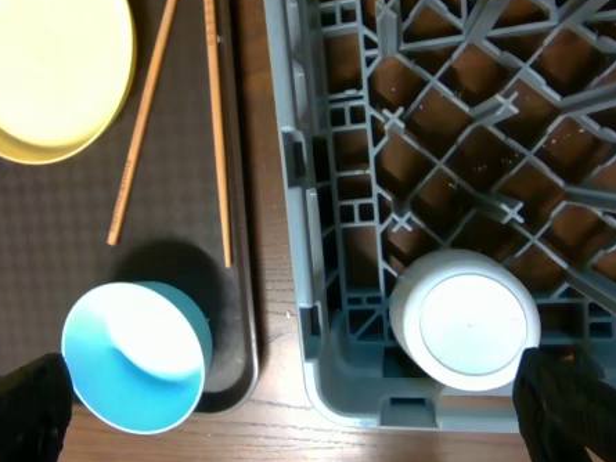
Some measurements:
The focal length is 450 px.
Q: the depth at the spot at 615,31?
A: Roughly 28 cm from the viewpoint.
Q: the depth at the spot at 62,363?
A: Roughly 9 cm from the viewpoint.
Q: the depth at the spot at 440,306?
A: Roughly 20 cm from the viewpoint.
